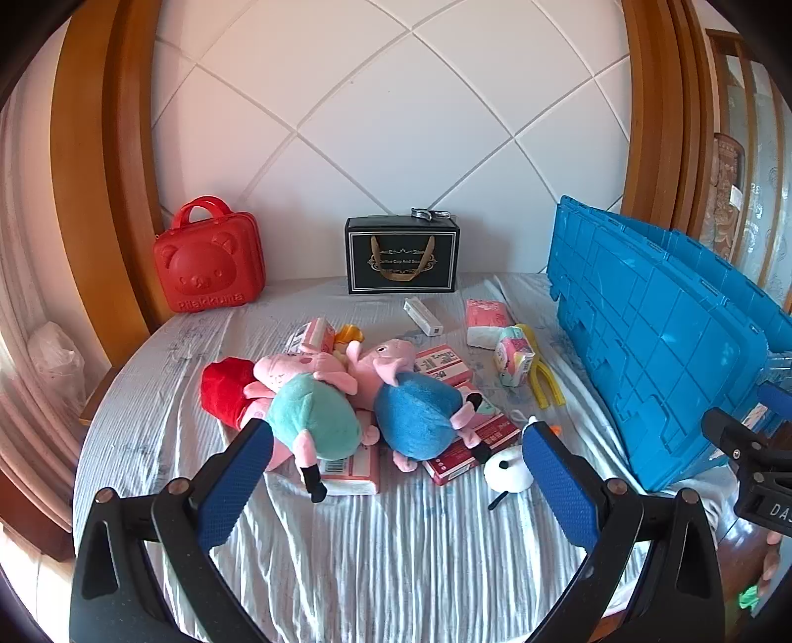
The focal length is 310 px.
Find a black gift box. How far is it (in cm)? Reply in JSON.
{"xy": [401, 255], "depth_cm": 73.5}
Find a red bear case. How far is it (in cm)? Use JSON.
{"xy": [211, 262], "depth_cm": 63.1}
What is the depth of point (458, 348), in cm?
60.7
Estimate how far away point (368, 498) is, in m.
0.348
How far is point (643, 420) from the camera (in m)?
0.292
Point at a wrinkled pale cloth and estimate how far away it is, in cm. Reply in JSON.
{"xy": [396, 554], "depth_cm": 28.5}
